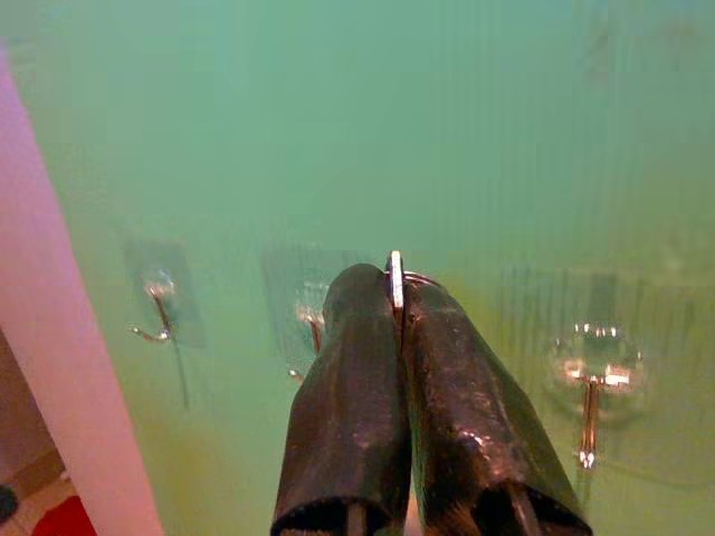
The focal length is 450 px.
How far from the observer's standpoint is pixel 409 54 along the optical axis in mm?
117

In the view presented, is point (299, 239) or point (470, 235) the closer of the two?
point (470, 235)

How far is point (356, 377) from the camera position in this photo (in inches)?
2.48

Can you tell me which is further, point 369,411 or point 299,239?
point 299,239

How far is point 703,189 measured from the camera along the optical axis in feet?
0.316

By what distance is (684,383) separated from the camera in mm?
113

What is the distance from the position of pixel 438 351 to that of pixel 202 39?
0.457 ft

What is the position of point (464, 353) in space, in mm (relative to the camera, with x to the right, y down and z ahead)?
(16, 13, 68)

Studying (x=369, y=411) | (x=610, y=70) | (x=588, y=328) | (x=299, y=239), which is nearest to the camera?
(x=369, y=411)

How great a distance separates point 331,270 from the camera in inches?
6.33

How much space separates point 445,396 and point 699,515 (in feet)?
0.366

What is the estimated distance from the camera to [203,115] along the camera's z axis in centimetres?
16.5

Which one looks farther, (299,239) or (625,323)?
(299,239)

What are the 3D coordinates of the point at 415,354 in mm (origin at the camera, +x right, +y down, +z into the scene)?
(9, 14, 71)

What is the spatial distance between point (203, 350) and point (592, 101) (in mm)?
197

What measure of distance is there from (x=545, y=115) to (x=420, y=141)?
0.033 meters

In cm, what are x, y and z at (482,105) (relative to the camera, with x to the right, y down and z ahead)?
(3.1, -4.0, 11.2)

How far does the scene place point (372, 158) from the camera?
5.25 inches

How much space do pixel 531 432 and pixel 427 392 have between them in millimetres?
15

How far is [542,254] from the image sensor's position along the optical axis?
119 millimetres

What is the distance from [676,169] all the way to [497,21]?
0.171ft

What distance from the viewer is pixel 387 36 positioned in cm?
11.9

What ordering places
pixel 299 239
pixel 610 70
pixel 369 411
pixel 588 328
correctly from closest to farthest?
pixel 369 411, pixel 610 70, pixel 588 328, pixel 299 239
